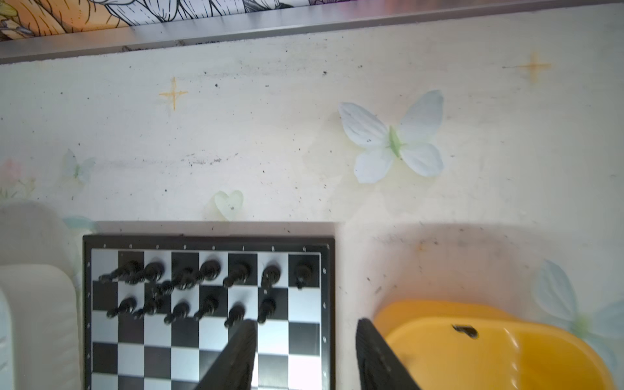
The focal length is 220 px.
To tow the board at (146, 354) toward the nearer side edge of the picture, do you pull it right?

no

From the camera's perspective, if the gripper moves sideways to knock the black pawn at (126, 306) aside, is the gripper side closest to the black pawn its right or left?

left

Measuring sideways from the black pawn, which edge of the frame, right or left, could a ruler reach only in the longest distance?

right

